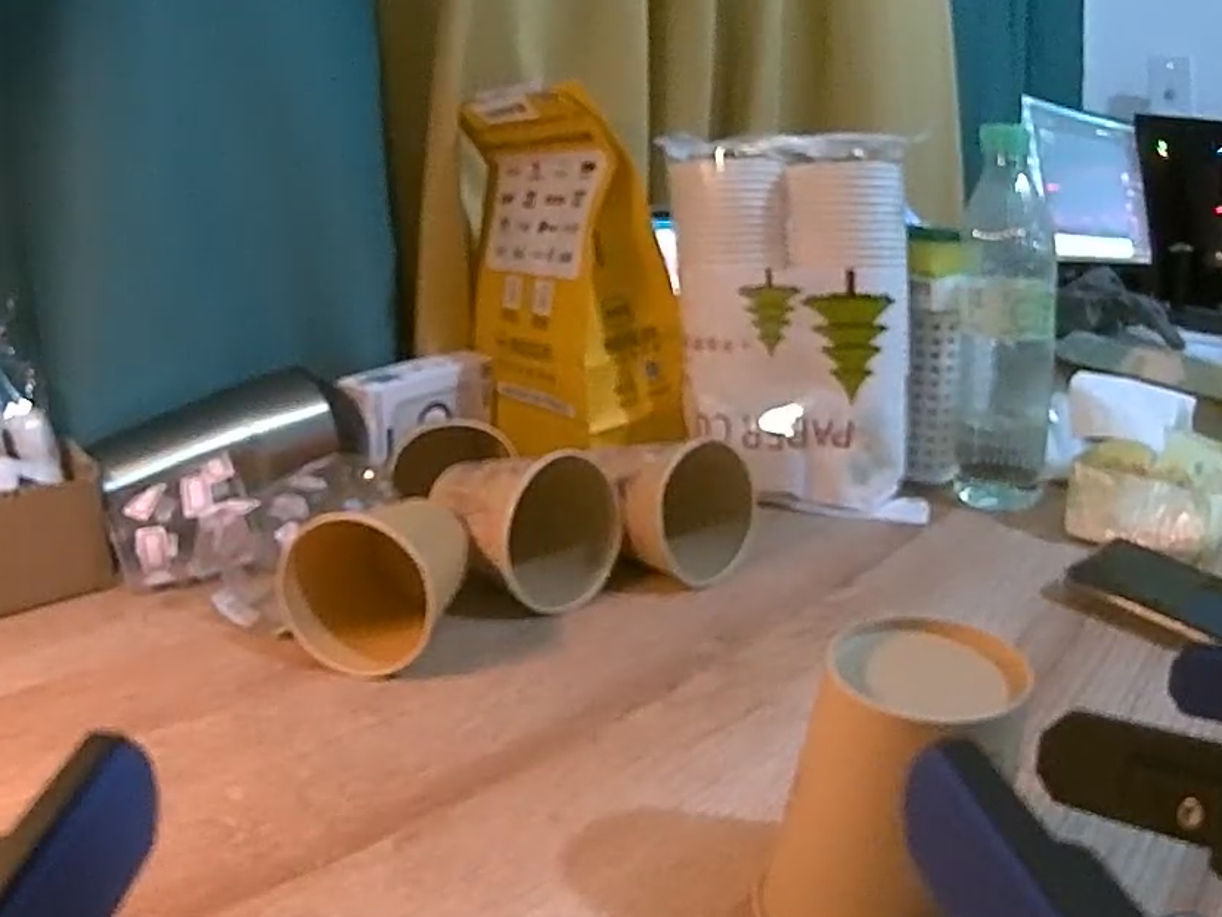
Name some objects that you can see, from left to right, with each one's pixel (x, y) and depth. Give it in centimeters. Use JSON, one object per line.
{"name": "silver metal tumbler", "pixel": [270, 426], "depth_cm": 52.1}
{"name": "brown paper cup", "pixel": [363, 592], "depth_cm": 40.0}
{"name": "cardboard box", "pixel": [388, 402], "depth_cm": 58.7}
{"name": "brown paper cup", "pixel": [430, 451], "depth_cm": 50.0}
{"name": "brown paper cup", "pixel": [549, 527], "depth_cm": 46.2}
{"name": "paper cup pack", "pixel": [577, 321], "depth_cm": 55.4}
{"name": "brown paper cup", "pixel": [688, 508], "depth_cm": 47.0}
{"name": "paper cup pack", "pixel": [794, 282], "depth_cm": 49.4}
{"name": "clear plastic bottle", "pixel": [1008, 291], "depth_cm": 46.8}

